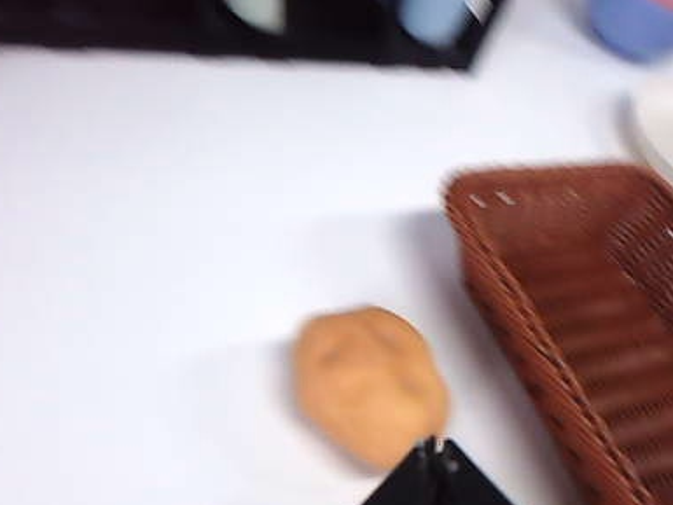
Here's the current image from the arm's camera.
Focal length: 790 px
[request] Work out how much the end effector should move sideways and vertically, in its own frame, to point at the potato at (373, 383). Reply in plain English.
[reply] It's 29 mm left and 86 mm down in the gripper's frame.
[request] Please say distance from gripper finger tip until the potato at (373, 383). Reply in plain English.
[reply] The potato at (373, 383) is 227 mm away.
